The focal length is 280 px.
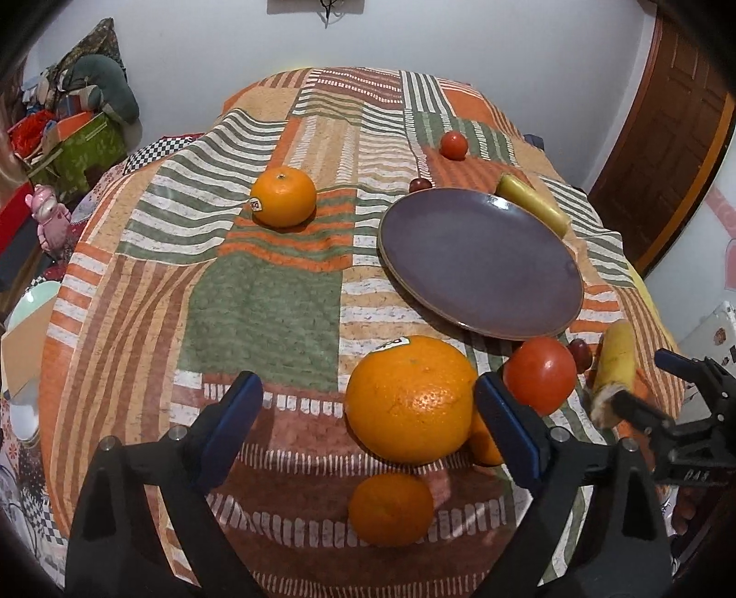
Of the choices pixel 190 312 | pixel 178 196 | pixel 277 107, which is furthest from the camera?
pixel 277 107

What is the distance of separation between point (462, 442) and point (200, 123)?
62.17 inches

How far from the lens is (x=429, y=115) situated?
0.452 metres

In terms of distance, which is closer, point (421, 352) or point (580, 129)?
point (421, 352)

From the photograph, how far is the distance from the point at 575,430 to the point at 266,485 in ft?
0.605

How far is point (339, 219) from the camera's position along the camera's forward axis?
0.256 metres

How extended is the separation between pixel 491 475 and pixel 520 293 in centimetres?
15.4

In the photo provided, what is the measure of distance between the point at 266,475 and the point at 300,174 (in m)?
0.241

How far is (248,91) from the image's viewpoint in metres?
0.384

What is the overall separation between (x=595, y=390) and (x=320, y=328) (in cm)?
20.9

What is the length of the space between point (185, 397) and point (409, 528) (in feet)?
0.470

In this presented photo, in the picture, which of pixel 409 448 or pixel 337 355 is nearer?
pixel 409 448

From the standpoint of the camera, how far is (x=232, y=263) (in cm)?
19.2

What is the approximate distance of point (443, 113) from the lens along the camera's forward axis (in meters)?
0.461

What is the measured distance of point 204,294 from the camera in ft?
0.561

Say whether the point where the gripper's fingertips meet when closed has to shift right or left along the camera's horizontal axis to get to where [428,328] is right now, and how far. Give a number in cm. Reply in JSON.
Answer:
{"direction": "right", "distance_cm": 4.0}

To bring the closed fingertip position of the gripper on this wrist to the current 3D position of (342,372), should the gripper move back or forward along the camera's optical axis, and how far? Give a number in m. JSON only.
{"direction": "forward", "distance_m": 0.032}

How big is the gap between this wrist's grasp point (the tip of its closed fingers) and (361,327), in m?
0.053

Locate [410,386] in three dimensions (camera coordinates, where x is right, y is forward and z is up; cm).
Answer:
(1.7, 11.3, -3.7)

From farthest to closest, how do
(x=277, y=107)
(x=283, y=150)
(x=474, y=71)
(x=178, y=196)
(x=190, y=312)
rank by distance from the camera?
(x=474, y=71), (x=277, y=107), (x=283, y=150), (x=178, y=196), (x=190, y=312)

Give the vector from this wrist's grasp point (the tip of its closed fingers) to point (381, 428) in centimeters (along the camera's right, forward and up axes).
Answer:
(0.6, -2.0, -2.1)

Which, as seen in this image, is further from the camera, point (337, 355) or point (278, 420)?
point (337, 355)

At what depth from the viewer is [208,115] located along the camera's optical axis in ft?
3.316

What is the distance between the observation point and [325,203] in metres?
0.272

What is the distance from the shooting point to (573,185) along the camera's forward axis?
66.06 inches

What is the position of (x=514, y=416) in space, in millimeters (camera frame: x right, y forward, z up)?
(46, 75, -38)

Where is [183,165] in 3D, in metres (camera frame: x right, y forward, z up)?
(-0.210, 0.245, 0.149)
